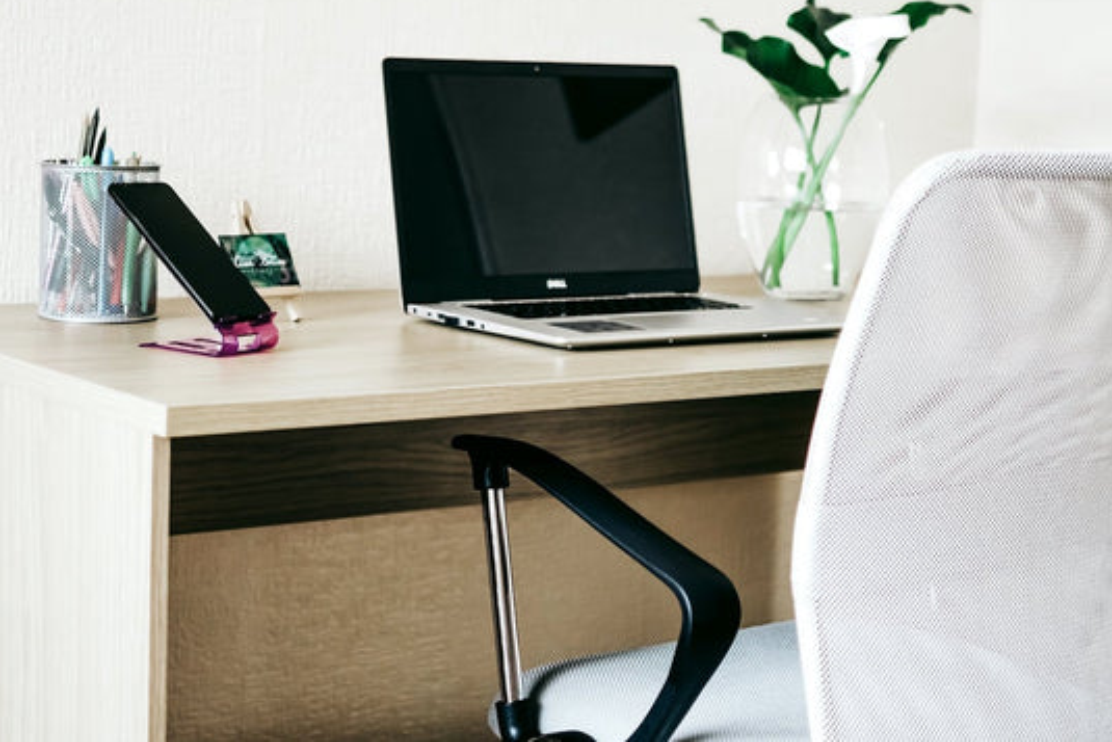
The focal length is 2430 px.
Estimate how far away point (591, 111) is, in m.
2.035
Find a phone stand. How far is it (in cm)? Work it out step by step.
Position in the image: (227, 339)
Endpoints: (142, 346), (277, 333)
Apparent size = sqrt((277 - 142)^2 + (346 - 333)^2) = 136 px
Real size ≈ 9.3 cm
Distance = focal length * real size / apparent size = 2430 * 9.3 / 136 = 166.2 cm
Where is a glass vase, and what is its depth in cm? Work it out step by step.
Position in the image: (811, 196)
Endpoints: (801, 298), (822, 104)
Apparent size = sqrt((822 - 801)^2 + (298 - 104)^2) = 195 px
Real size ≈ 16.6 cm
Distance = focal length * real size / apparent size = 2430 * 16.6 / 195 = 206.9 cm
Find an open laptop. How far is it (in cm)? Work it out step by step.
Position in the image: (558, 208)
Endpoints: (387, 109), (836, 329)
Apparent size = sqrt((836 - 387)^2 + (329 - 109)^2) = 500 px
Real size ≈ 40.8 cm
Distance = focal length * real size / apparent size = 2430 * 40.8 / 500 = 198.3 cm
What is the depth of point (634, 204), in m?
2.049
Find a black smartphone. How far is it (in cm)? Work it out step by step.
Position in the image: (190, 252)
Endpoints: (127, 183), (252, 321)
Apparent size = sqrt((252 - 127)^2 + (321 - 183)^2) = 186 px
Real size ≈ 12.9 cm
Distance = focal length * real size / apparent size = 2430 * 12.9 / 186 = 168.5 cm
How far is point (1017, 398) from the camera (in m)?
1.482
